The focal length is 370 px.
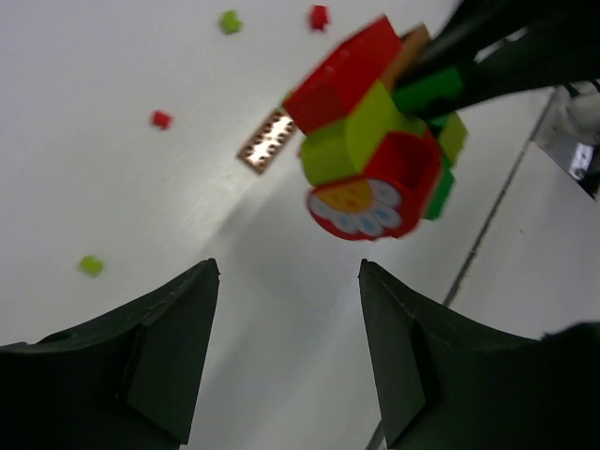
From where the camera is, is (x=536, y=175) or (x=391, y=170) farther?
(x=536, y=175)

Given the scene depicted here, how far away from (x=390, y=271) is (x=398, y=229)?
0.767 feet

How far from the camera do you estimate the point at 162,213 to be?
328mm

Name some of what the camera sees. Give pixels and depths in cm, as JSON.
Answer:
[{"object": "orange-brown plate", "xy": [267, 141], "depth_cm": 36.7}]

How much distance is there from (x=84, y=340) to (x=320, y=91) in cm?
12.4

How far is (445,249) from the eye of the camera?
417 millimetres

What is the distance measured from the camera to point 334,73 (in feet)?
0.496

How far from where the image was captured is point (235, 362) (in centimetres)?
32.7

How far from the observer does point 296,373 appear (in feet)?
1.123

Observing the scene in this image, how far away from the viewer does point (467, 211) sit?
435mm

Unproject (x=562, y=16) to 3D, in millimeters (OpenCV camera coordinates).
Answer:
(100, -80, 140)

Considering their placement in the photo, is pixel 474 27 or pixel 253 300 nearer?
pixel 474 27

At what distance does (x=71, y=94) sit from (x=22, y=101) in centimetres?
3.7

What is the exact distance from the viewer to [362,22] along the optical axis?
43.2cm

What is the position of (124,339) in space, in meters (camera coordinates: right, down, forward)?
(-0.037, 0.024, 0.076)

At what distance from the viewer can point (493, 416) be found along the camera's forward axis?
0.174 ft

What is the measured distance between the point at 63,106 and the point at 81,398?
1.098 ft

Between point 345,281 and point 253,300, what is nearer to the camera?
point 253,300
